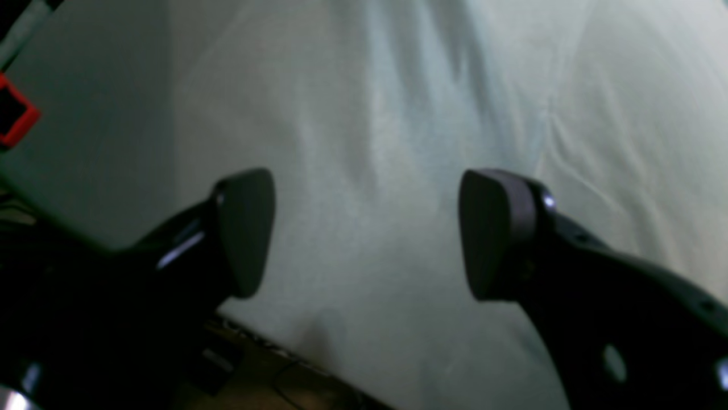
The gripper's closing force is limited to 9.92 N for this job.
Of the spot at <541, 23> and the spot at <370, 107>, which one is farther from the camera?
spot at <541, 23>
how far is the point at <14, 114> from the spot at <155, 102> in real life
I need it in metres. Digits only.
0.077
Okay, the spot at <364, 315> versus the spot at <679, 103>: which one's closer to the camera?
spot at <364, 315>
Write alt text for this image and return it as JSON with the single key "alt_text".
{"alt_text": "Two dark gripper fingers held open above a pale grey cloth, with a red and black object at the left edge."}
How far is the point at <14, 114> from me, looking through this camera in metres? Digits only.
0.177
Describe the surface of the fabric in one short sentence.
The fabric is plain and pale grey, with soft creases running across it.
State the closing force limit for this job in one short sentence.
The closing force limit is 9.92 N.
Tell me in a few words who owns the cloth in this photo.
Can't tell from the photo.
